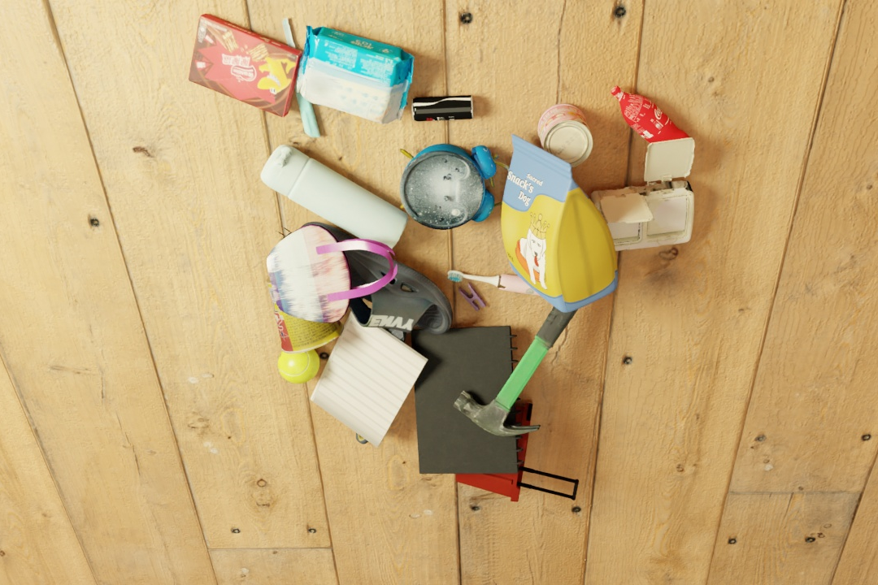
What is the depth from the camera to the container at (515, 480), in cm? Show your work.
Edge pixels: (456, 480), (578, 480)
True size parallel to the image plane ≈ 20.5 cm
Size in pixels = 578 − 456 = 122 px
Focal length ≈ 750 px
Depth = focal length × true size / size in pixels = 750 × 20.5 / 122 = 126.0 cm
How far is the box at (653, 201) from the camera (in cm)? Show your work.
Edge pixels: (650, 142), (649, 247)
True size parallel to the image plane ≈ 14.5 cm
Size in pixels = √((650 − 649)² + (247 − 142)²) = 105 px
Depth = focal length × true size / size in pixels = 750 × 14.5 / 105 = 103.6 cm
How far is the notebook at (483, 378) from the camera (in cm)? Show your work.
Edge pixels: (465, 327), (465, 473)
True size parallel to the image plane ≈ 23.1 cm
Size in pixels = 473 − 327 = 146 px
Depth = focal length × true size / size in pixels = 750 × 23.1 / 146 = 118.7 cm
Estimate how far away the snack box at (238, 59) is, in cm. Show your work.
Edge pixels: (194, 45), (295, 85)
True size parallel to the image plane ≈ 14.2 cm
Size in pixels = √((295 − 194)² + (85 − 45)²) = 109 px
Depth = focal length × true size / size in pixels = 750 × 14.2 / 109 = 97.7 cm
